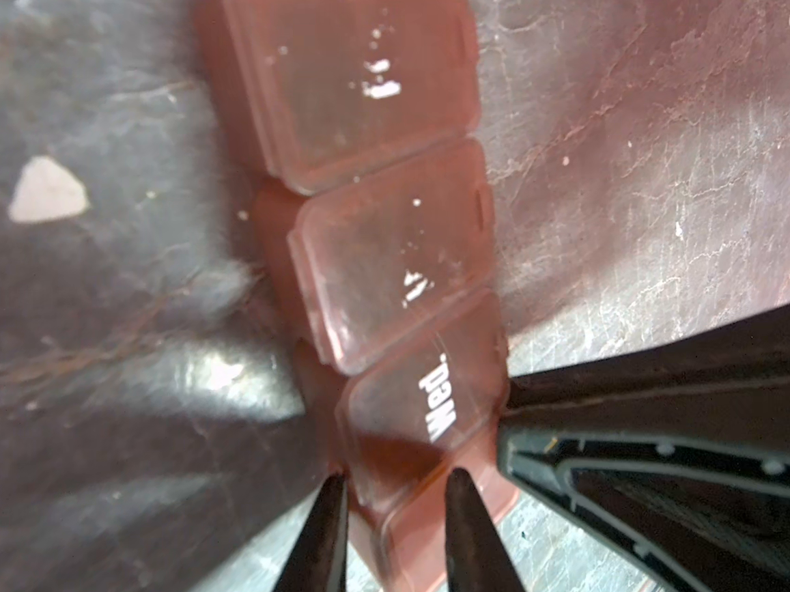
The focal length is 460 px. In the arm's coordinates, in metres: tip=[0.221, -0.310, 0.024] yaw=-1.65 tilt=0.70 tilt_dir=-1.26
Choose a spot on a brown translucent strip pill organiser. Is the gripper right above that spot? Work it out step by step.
Brown translucent strip pill organiser: pixel (341, 51)
Going straight down, the gripper lands at: (393, 501)
Error right in the picture ≈ -0.014 m
Error up in the picture ≈ 0.079 m
Picture right, in the arm's axes = (cos(yaw), sin(yaw)) = (cos(-1.65), sin(-1.65)) = (-0.079, -0.997)
Picture up, in the arm's axes = (-sin(yaw), cos(yaw)) = (0.997, -0.079)
Move = error right × picture right + error up × picture up = -0.014 × (-0.079, -0.997) + 0.079 × (0.997, -0.079) = (0.080, 0.008) m
Goal = tip + move = (0.221, -0.310) + (0.080, 0.008) = (0.301, -0.302) m
Distance to move = √(0.080² + 0.008²) = 0.080 m
Lined up (within 0.02 m)? 0.080 ≥ 0.02, so no
